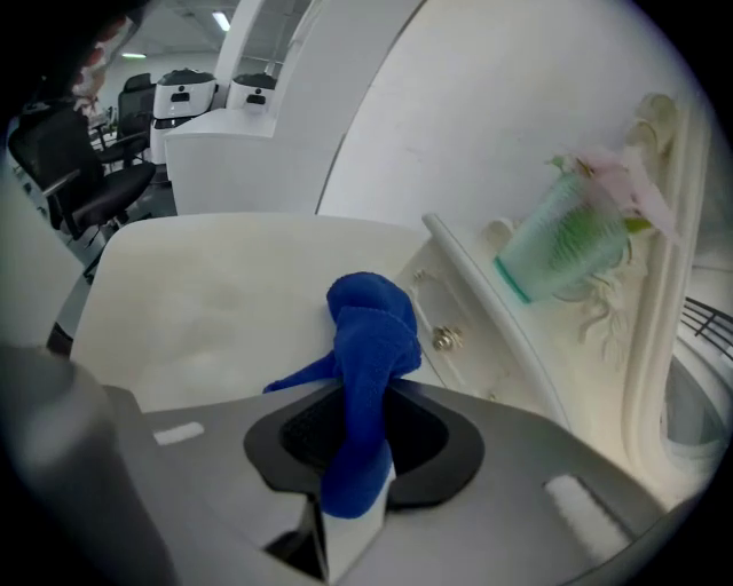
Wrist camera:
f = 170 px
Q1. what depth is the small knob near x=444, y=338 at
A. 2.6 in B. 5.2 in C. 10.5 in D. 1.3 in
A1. B.

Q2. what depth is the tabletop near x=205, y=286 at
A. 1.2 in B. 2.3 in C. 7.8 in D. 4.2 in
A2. D.

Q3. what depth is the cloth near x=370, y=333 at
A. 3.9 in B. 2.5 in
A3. A.

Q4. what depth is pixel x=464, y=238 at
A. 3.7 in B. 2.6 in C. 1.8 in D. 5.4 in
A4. D.

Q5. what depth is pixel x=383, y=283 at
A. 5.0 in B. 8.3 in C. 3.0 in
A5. A.

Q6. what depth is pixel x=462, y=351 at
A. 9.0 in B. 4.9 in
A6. B.

